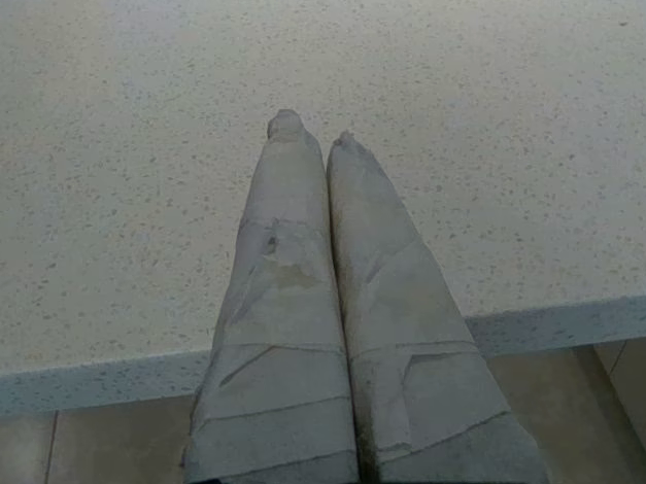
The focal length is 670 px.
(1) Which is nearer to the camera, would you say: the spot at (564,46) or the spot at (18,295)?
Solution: The spot at (18,295) is the nearer one.
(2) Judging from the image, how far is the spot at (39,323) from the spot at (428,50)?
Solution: About 31.9 centimetres, straight-line.
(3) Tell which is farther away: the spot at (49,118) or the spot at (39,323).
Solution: The spot at (49,118) is further.
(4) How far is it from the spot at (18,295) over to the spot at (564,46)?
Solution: Best guess: 39.2 centimetres.
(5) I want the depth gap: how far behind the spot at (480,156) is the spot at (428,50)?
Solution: 7.6 centimetres farther.
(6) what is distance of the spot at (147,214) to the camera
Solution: It's 37.4 centimetres away.
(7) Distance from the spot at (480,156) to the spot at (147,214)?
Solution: I'd say 19.9 centimetres.
